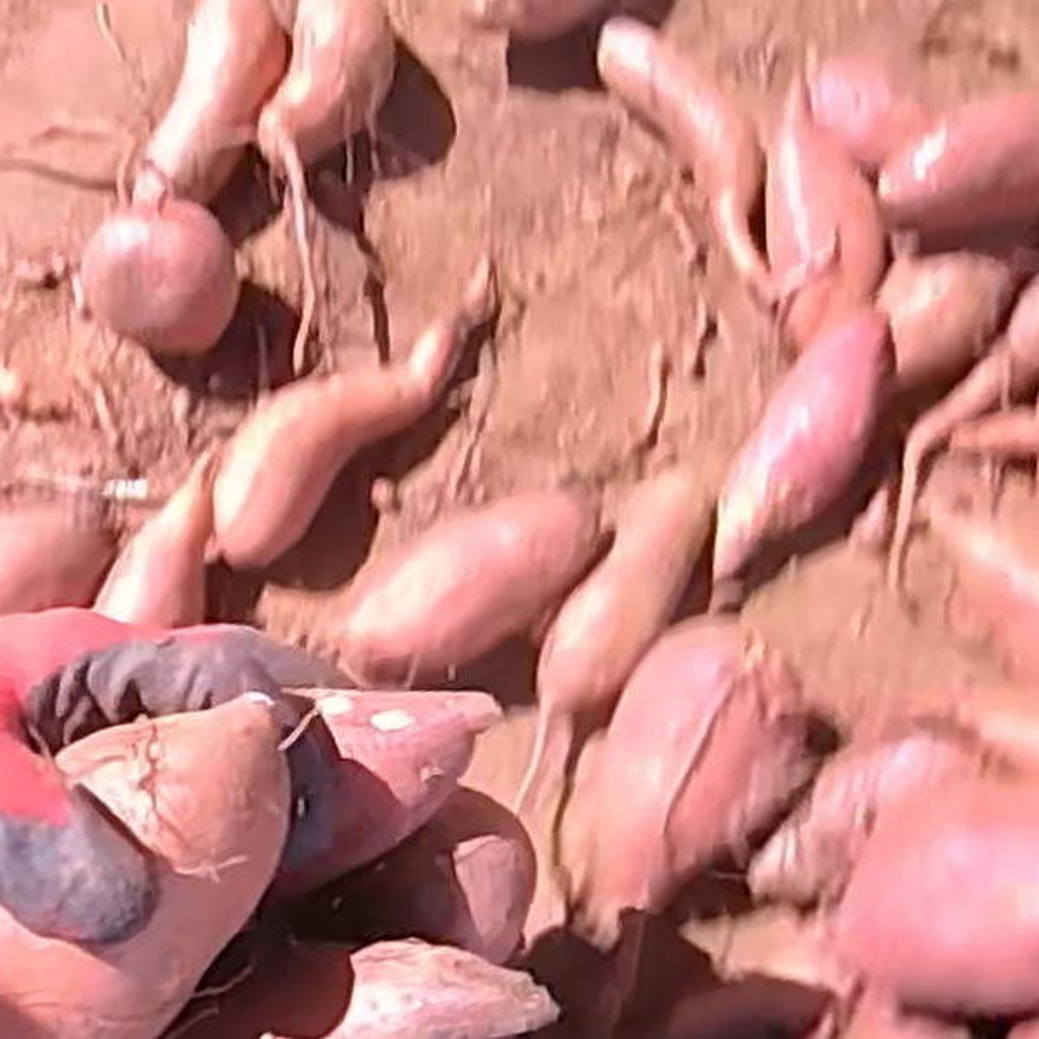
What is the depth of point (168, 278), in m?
0.56
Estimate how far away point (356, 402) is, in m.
0.57
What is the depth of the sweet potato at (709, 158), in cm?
63.4
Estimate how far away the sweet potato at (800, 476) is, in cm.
58.6
